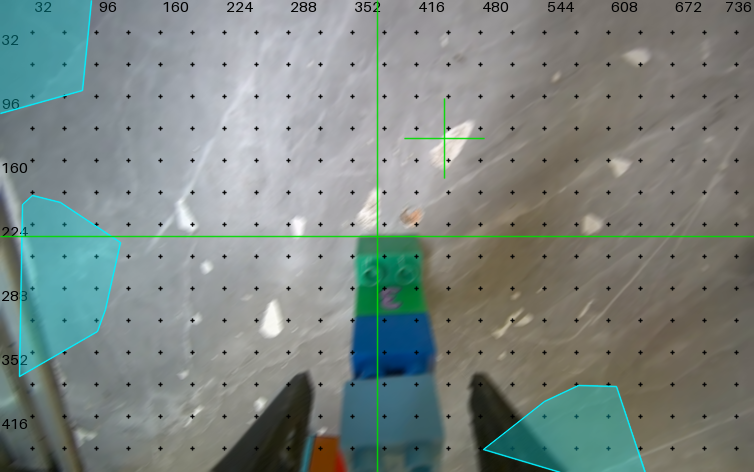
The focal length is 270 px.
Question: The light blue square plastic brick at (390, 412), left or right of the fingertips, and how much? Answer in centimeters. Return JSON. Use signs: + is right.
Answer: {"right_cm": 0.1}

